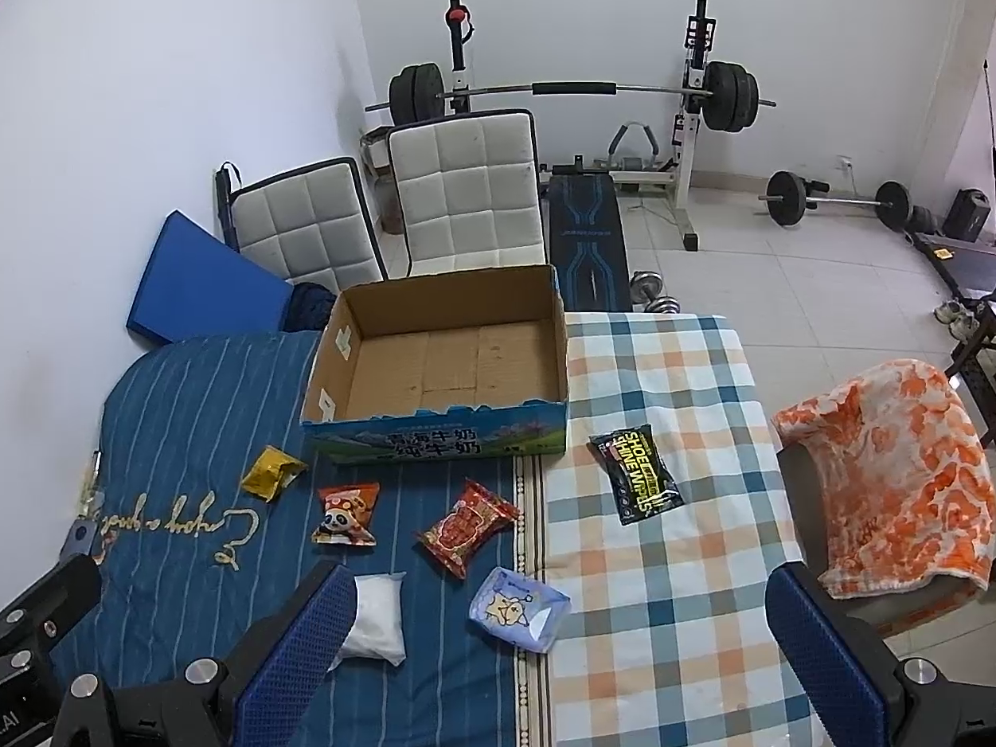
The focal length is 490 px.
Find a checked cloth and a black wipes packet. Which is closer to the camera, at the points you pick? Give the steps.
Checked cloth: at (669, 600), depth ≈ 54.1 cm
Black wipes packet: at (634, 473), depth ≈ 62.1 cm
Depths: 54.1 < 62.1
Closer to the camera: checked cloth
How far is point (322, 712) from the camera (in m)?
0.454
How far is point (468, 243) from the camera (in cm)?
130.2
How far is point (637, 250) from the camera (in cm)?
200.7
